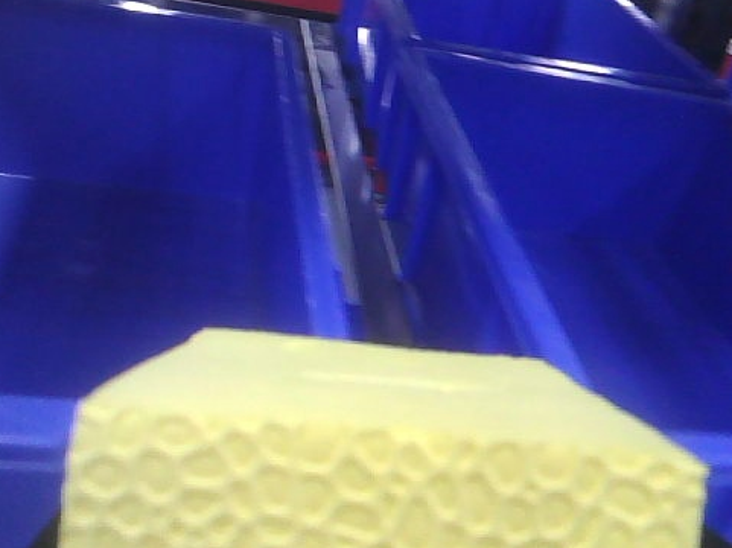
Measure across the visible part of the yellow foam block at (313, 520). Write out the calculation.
Actual size: about 6.1 cm
Endpoints: (61, 520), (702, 520)
Size in pixels = 702 - 61 = 641 px
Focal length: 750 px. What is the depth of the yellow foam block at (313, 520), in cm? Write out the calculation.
Depth = focal length * actual size / size in pixels = 750 * 6.1 / 641 = 7.1 cm
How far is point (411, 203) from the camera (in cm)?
64.3
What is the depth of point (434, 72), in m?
0.69
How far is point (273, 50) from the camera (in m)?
0.63
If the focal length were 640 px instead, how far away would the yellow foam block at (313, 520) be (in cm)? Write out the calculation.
Depth = focal length * actual size / size in pixels = 640 * 6.1 / 641 = 6.1 cm
